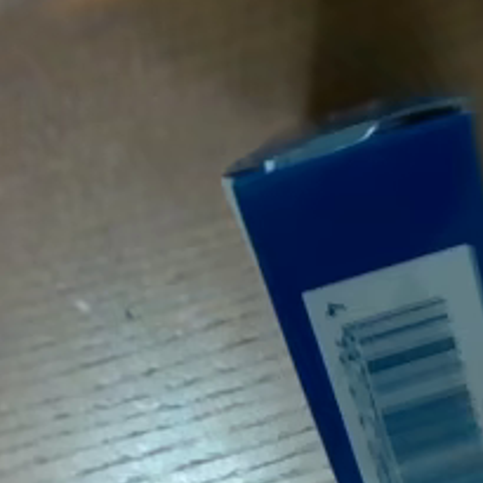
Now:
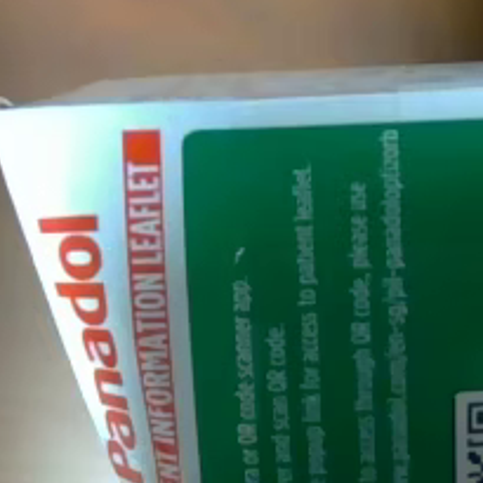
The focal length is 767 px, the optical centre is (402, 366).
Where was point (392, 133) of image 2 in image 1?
moved
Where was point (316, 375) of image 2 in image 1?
moved
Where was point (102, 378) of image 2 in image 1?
moved
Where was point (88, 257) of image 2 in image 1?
moved
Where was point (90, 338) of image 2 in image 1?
moved
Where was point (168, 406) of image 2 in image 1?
moved
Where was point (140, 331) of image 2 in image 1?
moved
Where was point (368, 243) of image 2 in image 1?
moved
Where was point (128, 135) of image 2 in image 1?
moved
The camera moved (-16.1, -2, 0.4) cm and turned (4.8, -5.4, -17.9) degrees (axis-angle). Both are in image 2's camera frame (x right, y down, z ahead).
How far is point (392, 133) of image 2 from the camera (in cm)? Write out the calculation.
Match in image 1: it moved, so can't triangulate
Estimated depth ≈ 5.3 cm
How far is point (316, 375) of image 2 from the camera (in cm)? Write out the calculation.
Match in image 1: it moved, so can't triangulate
Estimated depth ≈ 5.7 cm
